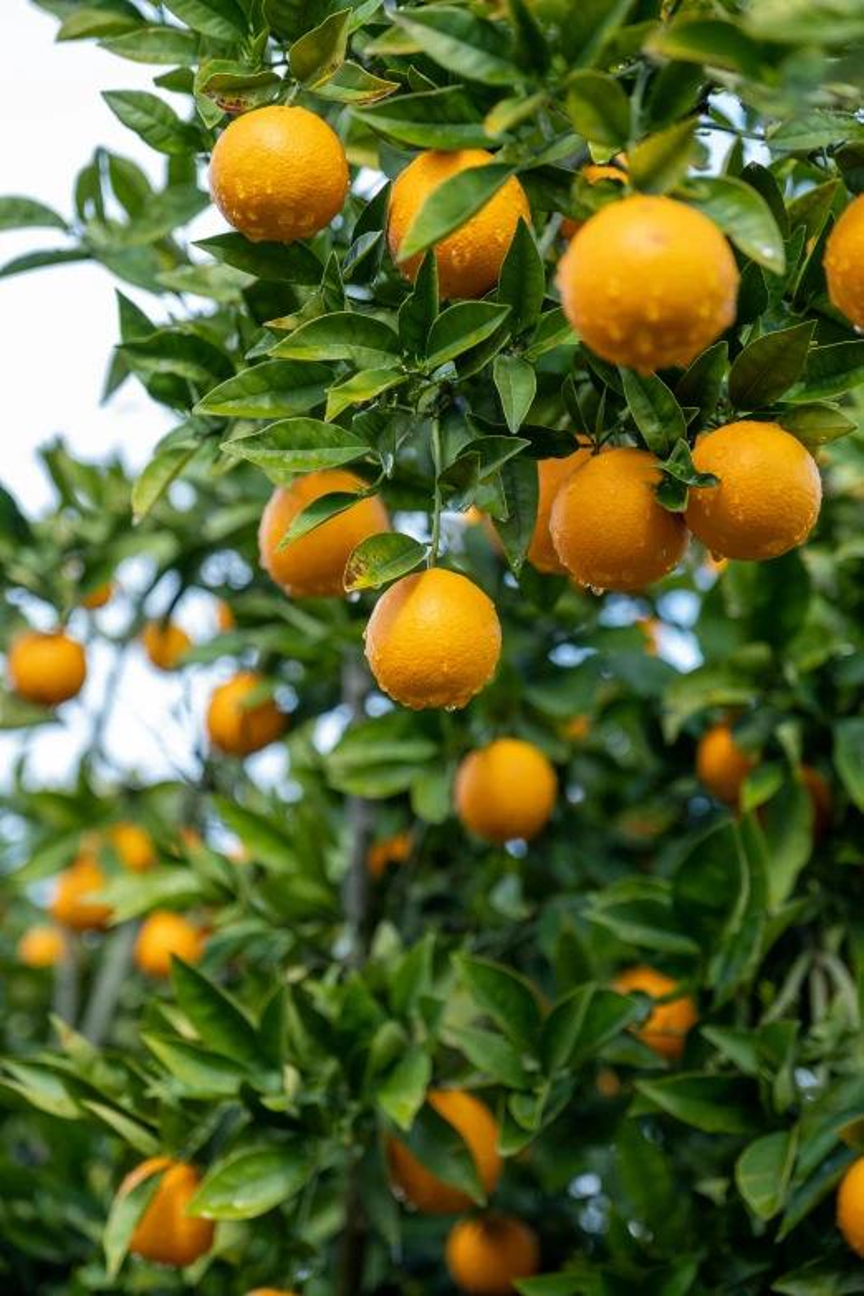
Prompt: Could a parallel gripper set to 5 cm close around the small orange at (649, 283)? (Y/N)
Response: N

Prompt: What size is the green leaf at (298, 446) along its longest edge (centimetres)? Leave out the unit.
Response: 6.7

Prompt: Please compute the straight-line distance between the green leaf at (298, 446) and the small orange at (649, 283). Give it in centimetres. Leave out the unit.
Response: 22.1

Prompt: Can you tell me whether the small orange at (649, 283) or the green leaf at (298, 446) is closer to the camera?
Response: small orange

